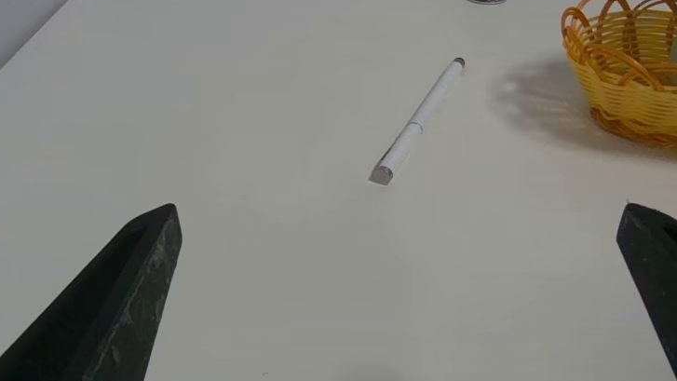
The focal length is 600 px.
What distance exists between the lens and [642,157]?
31.4 cm

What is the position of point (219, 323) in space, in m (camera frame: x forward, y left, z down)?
(0.231, 0.046, 0.052)

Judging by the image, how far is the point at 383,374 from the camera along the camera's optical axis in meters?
0.211

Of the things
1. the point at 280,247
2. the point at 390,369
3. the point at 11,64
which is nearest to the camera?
the point at 390,369

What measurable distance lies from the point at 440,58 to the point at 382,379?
261 mm

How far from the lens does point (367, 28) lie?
0.451m

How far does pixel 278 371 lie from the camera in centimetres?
21.3

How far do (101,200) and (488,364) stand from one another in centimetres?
19.6

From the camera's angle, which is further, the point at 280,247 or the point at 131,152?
the point at 131,152

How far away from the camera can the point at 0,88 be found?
1.263 ft

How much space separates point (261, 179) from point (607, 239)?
0.545ft

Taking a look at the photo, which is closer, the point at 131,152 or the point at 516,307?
the point at 516,307

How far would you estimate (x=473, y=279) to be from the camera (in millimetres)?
247

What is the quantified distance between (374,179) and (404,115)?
6.7 cm

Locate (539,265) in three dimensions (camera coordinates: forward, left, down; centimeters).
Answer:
(25.3, -8.6, 3.2)

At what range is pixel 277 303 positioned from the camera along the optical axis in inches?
9.40

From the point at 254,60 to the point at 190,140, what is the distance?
101 millimetres

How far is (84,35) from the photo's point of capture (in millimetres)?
449

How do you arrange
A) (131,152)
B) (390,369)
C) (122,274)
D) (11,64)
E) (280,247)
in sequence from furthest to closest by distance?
(11,64) > (131,152) > (280,247) > (390,369) > (122,274)

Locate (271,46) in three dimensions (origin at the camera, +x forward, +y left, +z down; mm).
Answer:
(428, 46, -100)

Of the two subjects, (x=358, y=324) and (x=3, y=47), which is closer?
(x=358, y=324)

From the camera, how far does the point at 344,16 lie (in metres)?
0.467
